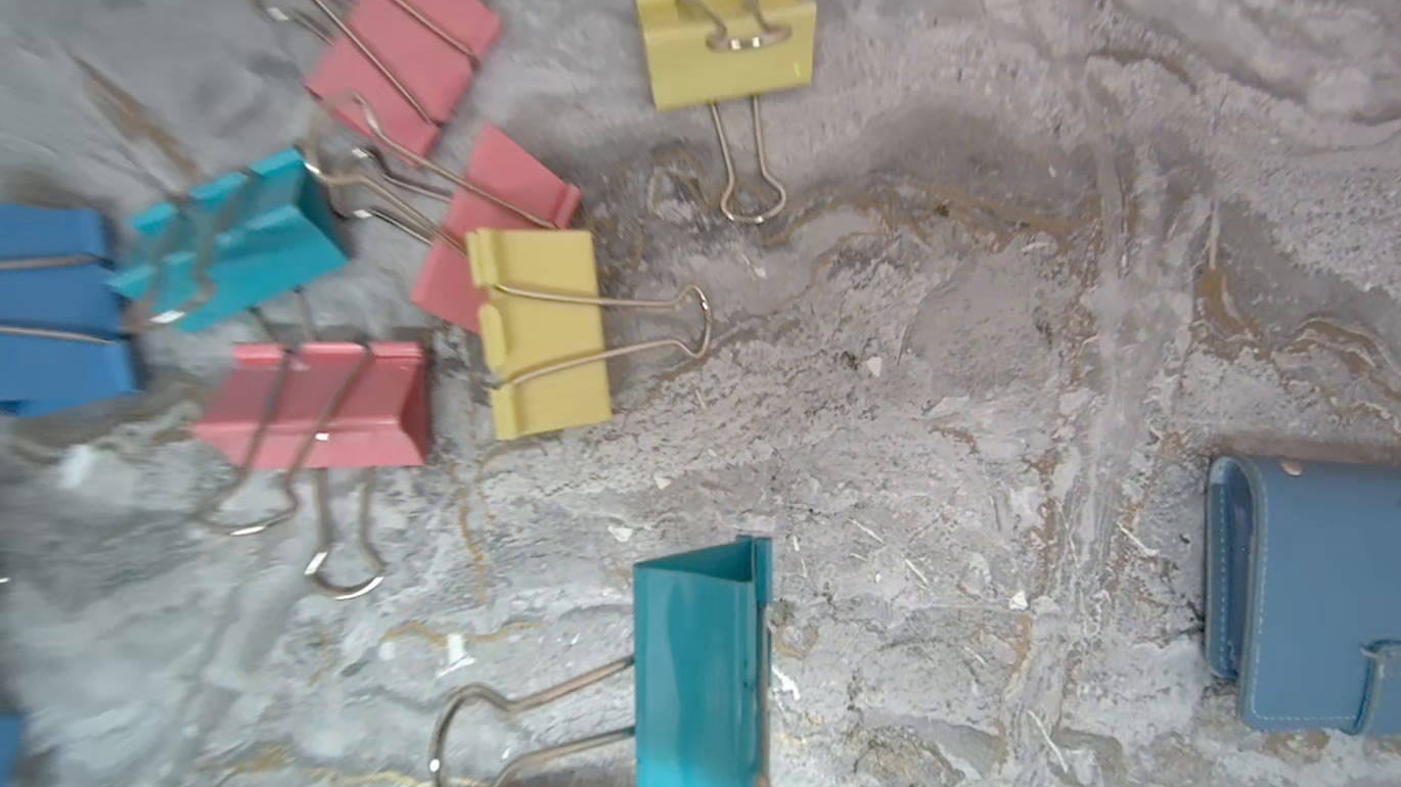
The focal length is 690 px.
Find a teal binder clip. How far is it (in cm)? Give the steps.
Pixel: (245, 243)
Edge pixels: (123, 294), (328, 201)
Apparent size = √((328 - 123)² + (294 - 201)²) = 225 px
Physical size ≈ 6.3 cm
Depth = focal length · physical size / apparent size = 690 · 6.3 / 225 = 19.3 cm
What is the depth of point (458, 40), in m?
0.211
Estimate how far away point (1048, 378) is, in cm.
23.2
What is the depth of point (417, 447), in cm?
20.4
